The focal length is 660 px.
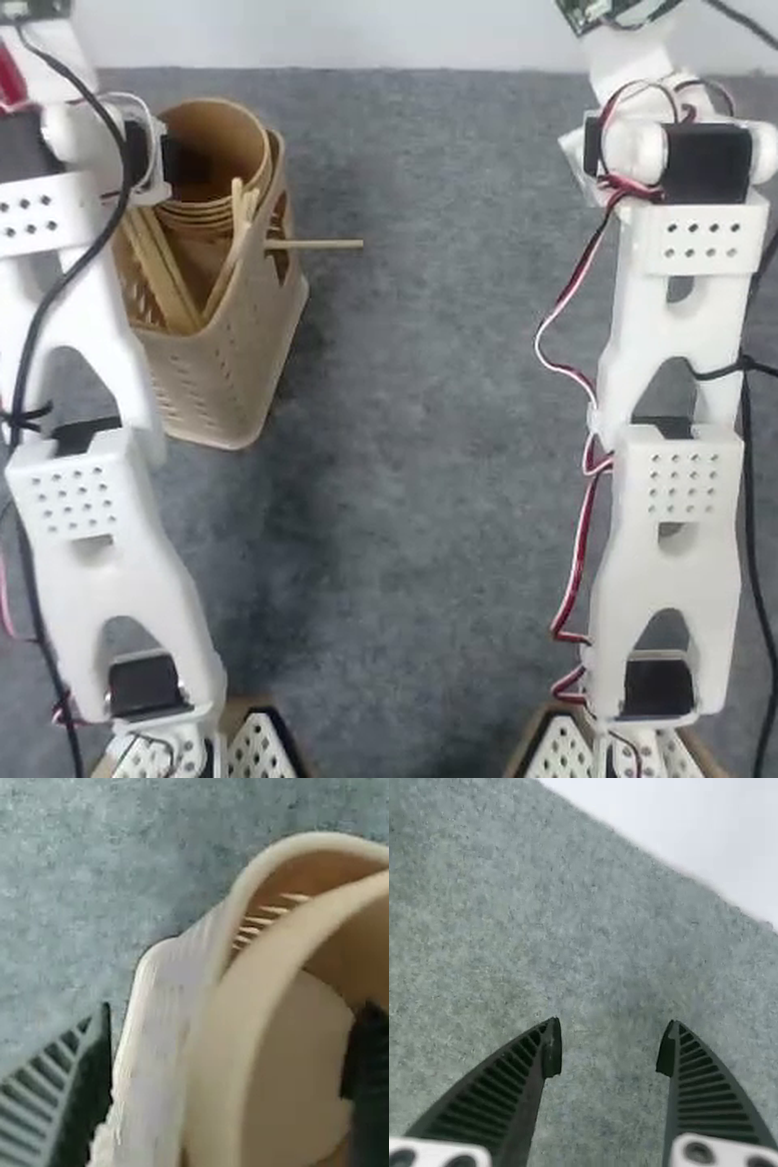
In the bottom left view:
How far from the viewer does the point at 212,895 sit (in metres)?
0.21

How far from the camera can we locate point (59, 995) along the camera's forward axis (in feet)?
0.71

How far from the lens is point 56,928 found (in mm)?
212

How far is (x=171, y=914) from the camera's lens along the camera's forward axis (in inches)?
8.32

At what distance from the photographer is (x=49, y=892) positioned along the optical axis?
0.21 m

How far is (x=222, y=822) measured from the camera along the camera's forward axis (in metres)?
0.21

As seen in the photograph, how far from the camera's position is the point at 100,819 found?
0.21m

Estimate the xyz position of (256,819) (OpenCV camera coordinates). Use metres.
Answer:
(0.020, -0.048, 0.207)

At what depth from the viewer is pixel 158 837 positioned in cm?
20.7

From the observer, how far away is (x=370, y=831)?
210mm
